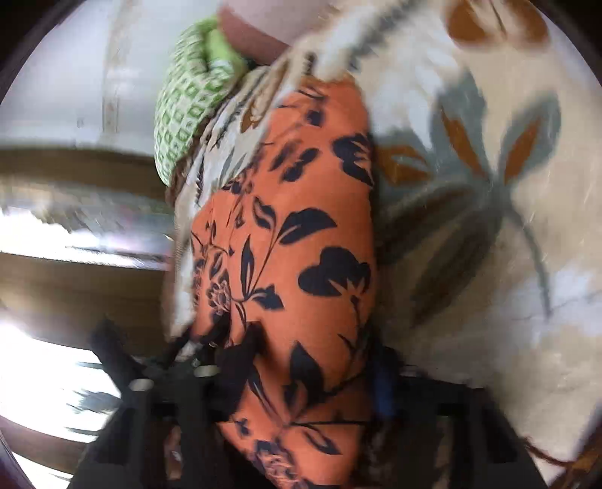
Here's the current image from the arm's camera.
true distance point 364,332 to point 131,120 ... 1334 millimetres
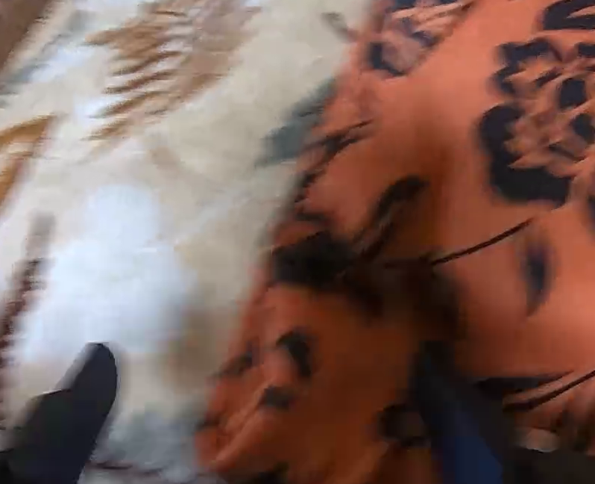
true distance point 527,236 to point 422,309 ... 34 millimetres
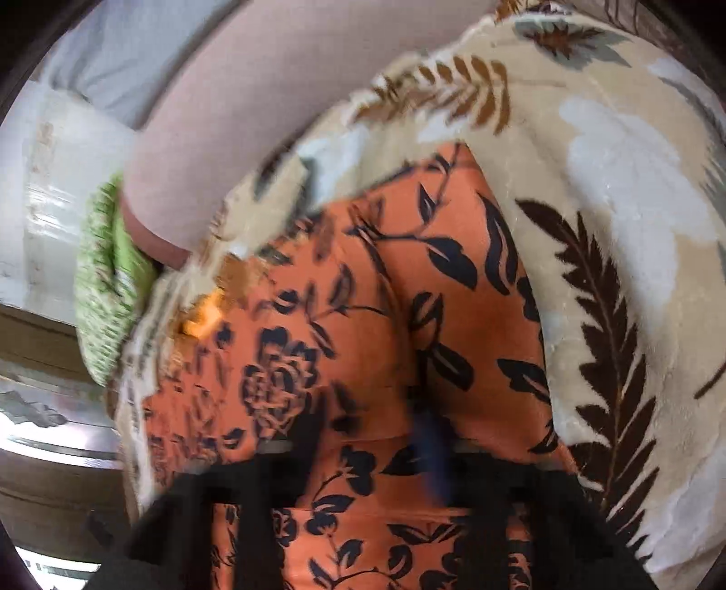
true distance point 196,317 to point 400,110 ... 277 millimetres
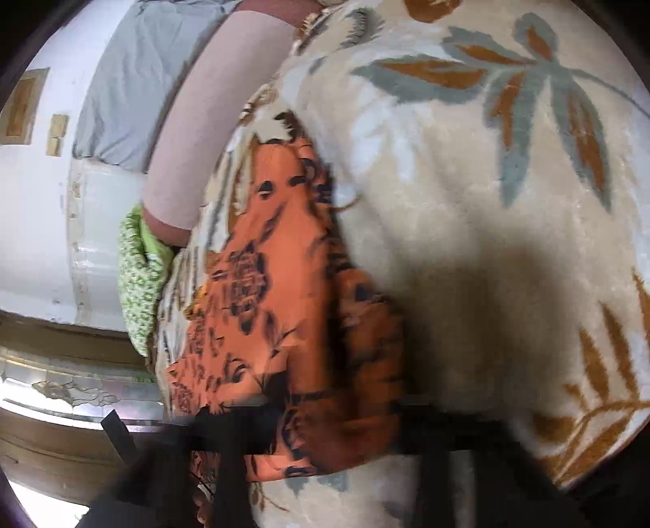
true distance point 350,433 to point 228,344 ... 156 millimetres
